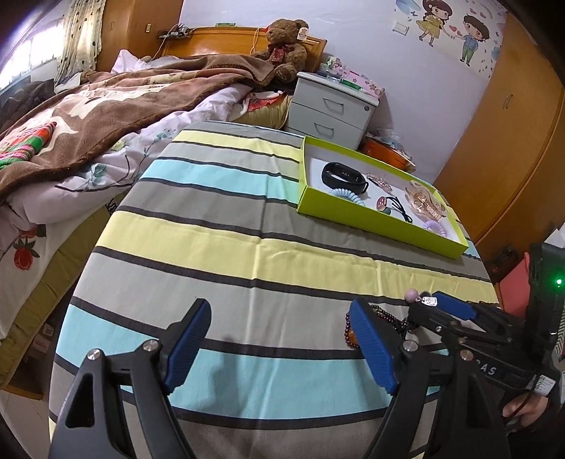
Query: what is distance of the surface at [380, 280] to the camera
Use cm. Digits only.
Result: 19.8
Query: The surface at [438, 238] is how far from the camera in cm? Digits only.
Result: 23.2
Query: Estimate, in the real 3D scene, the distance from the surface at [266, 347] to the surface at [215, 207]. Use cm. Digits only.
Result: 14.0
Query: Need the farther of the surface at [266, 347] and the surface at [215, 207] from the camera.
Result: surface at [215, 207]
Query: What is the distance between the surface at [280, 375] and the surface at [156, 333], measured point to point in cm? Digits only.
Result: 8.8
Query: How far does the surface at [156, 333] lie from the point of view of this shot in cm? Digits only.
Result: 12.1
